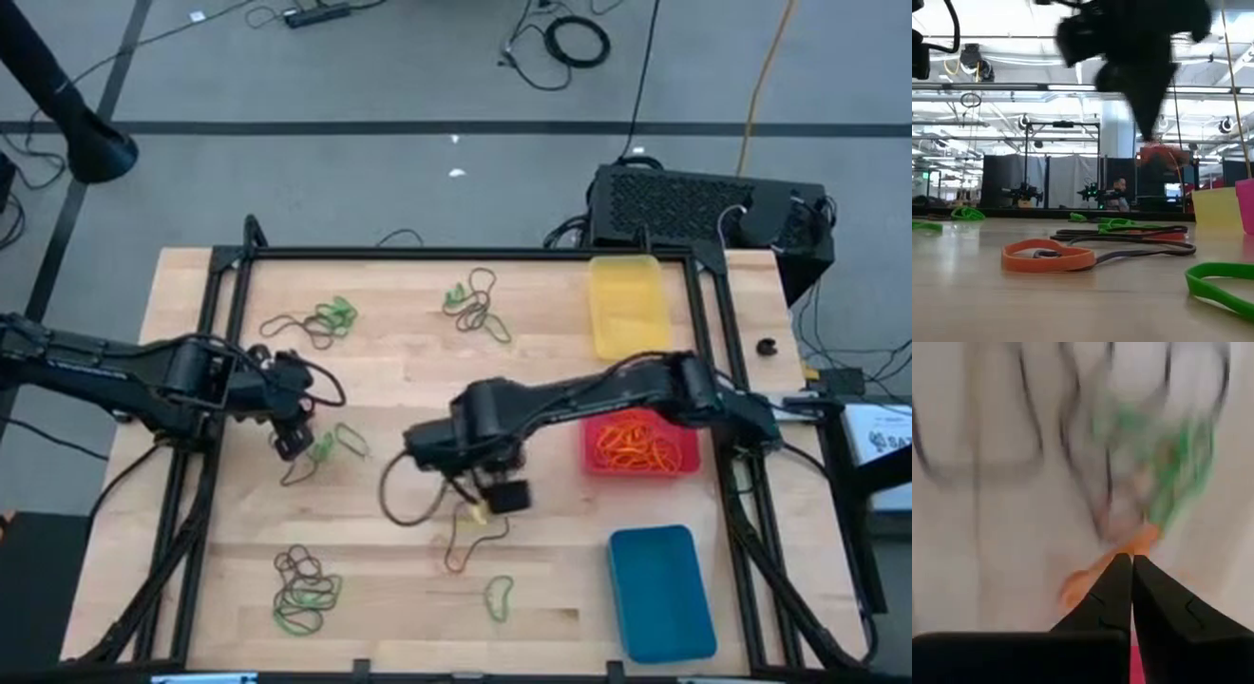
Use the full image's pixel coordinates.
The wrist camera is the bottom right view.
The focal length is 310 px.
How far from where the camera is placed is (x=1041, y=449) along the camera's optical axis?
188 millimetres

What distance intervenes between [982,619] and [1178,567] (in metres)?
0.16

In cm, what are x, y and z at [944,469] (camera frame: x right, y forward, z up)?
(-8.3, 19.2, 2.6)

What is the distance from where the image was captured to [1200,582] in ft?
0.78

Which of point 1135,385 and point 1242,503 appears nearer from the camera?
point 1135,385

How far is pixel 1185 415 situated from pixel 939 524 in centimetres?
17.1

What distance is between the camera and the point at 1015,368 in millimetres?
169

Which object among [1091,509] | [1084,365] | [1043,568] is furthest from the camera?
[1043,568]

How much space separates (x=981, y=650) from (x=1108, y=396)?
0.16m

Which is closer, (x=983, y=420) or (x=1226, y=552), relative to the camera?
(x=983, y=420)

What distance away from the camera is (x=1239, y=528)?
21.7 centimetres

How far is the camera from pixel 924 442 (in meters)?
0.18

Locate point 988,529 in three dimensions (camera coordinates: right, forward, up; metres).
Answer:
(-0.063, 0.211, -0.011)

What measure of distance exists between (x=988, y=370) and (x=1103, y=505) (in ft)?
0.34

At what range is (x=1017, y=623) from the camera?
0.819 feet

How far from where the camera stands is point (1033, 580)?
0.760 feet

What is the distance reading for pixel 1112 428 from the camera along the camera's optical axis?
0.18m
